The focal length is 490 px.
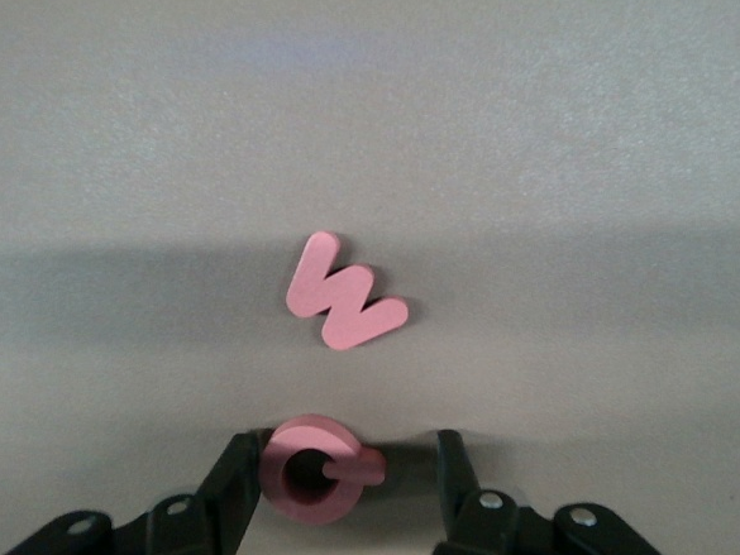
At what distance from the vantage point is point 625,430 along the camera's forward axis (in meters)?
0.15

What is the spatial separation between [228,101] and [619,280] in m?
0.13

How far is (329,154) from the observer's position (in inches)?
5.66

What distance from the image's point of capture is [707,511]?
152 millimetres

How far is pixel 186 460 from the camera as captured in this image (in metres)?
0.16

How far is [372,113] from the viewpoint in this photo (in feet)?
0.46

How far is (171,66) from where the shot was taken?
0.469ft

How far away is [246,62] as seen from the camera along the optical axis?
0.464ft

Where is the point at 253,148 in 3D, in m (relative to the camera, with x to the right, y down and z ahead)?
(-0.034, -0.038, 0.145)

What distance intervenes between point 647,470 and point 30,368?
0.20 m

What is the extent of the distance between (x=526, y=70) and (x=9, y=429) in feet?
0.65

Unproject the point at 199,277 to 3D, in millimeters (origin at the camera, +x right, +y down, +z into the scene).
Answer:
(-53, 0, 152)

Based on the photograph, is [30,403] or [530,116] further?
[30,403]

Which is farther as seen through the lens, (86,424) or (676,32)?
(86,424)

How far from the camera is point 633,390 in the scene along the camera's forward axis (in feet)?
0.48

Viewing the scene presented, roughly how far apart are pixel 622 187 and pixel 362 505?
12.7 centimetres

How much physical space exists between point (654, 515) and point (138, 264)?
18.1 cm

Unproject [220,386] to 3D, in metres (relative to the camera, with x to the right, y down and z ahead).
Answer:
(-0.047, 0.035, 0.157)

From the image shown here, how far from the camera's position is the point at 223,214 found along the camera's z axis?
148 millimetres

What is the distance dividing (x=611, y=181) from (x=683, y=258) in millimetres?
32
